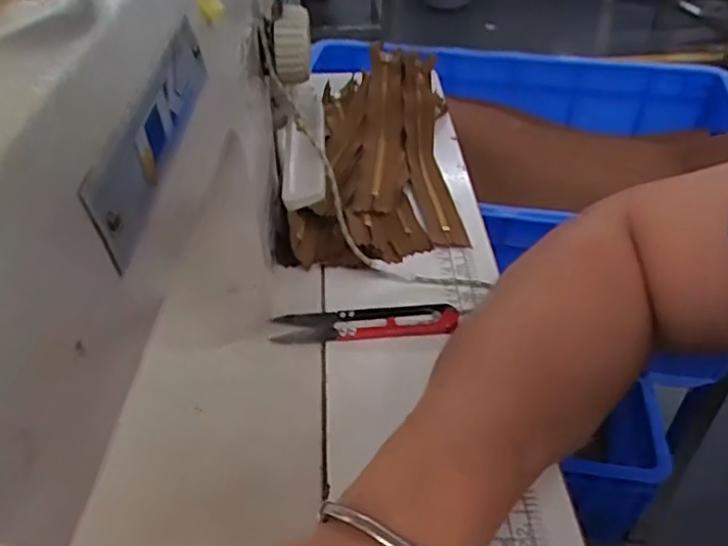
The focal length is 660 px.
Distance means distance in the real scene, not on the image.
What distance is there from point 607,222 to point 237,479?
0.221 meters

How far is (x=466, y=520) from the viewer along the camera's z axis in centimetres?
24.0

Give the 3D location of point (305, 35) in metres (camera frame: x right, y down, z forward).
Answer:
(-0.030, -0.122, 0.338)

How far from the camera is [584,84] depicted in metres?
0.810

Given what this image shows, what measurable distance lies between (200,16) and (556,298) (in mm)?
199

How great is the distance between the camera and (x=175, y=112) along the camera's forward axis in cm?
19.3

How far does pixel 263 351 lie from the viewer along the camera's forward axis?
0.367 meters

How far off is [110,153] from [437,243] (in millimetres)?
294

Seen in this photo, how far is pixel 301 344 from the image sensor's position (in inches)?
14.57

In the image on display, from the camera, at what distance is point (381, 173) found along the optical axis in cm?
45.5

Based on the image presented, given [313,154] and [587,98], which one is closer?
[313,154]

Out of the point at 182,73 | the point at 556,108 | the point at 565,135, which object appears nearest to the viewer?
the point at 182,73

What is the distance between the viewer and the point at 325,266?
41.7 cm

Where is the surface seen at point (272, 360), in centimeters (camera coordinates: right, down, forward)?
(-5.0, 4.8, 36.3)

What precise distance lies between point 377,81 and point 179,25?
1.090ft

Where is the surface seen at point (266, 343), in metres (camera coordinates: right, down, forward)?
(-0.055, 0.039, 0.370)

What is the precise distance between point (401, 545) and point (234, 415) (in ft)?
0.449

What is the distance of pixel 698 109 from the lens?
867 millimetres

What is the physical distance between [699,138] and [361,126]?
1.433ft

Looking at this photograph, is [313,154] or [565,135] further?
[565,135]

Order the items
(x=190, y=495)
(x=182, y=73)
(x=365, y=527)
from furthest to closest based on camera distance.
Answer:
(x=190, y=495) > (x=365, y=527) > (x=182, y=73)

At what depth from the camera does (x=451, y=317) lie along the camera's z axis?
1.225 feet

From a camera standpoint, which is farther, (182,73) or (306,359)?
(306,359)
